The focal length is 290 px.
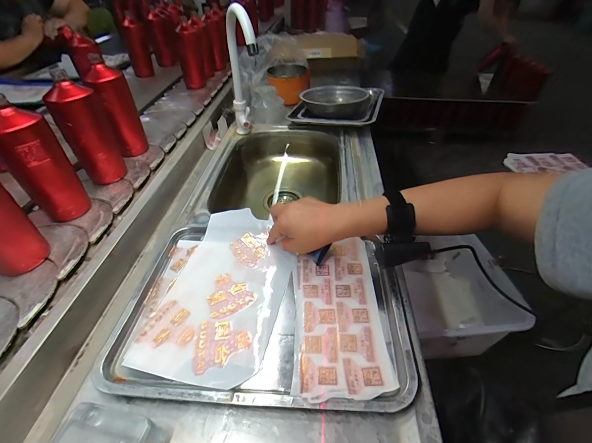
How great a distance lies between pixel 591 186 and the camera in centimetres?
25.1

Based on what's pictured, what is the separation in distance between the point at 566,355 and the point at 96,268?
1.524 meters

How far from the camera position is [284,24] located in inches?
85.68

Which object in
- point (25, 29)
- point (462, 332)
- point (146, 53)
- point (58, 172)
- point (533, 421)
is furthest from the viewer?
point (25, 29)

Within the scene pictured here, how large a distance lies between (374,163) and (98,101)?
61.9 cm

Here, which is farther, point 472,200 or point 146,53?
point 146,53

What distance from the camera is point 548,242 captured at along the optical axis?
28.0cm

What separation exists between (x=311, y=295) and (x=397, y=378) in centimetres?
15.5

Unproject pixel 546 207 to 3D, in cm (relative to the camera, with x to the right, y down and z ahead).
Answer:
(24.8, -1.4, 28.9)

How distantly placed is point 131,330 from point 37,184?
0.321 meters

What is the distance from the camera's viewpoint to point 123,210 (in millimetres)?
579

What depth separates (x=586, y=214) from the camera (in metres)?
0.250

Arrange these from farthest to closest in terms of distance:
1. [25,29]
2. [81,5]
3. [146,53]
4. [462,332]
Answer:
[81,5] → [25,29] → [146,53] → [462,332]

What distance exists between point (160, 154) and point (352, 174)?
47.1 cm

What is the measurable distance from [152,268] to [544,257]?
522mm

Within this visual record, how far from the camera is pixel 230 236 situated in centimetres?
52.9

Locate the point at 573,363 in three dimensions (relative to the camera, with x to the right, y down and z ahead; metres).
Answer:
(1.020, 0.521, 1.072)

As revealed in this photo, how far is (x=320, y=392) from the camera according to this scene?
32.7cm

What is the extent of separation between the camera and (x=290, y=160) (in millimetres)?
838

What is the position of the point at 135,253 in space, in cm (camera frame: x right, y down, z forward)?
(-29.6, 5.9, 53.9)

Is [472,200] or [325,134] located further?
[325,134]

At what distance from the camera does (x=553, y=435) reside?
225 mm

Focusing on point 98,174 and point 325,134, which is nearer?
point 98,174
